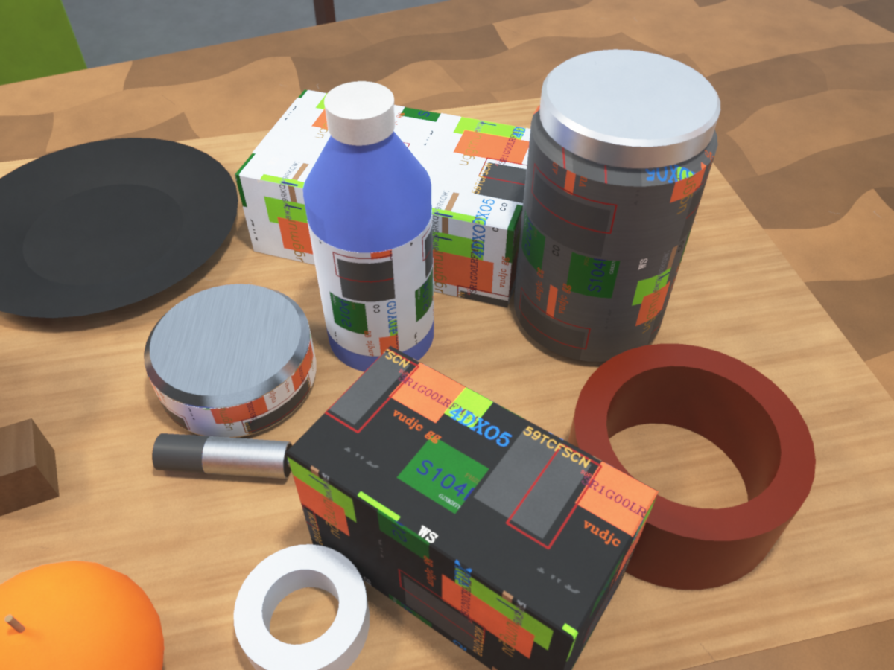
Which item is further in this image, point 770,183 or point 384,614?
point 770,183

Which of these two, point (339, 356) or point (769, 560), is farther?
point (339, 356)

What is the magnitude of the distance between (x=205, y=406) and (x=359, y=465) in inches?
4.58

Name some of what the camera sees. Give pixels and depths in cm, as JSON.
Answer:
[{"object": "jar", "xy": [611, 199], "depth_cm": 33.5}, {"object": "plate", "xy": [109, 225], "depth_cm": 49.7}]

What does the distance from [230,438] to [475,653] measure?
0.156m

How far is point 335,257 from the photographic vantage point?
359 millimetres

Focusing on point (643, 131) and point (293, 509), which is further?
point (293, 509)

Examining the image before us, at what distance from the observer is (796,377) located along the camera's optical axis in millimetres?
418

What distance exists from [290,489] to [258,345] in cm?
7.5

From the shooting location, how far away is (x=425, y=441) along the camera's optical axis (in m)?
0.294

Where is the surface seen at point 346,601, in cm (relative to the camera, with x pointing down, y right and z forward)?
(11.1, -4.2, 31.5)

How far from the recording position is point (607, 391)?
0.351 m

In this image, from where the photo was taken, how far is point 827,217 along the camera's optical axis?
0.510 meters

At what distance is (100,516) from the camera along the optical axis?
1.185 ft

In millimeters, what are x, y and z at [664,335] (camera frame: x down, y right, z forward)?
(0, 126, 438)

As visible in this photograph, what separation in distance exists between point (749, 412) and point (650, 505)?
0.108 meters

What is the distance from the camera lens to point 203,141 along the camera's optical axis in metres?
0.567

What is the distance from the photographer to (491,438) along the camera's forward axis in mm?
295
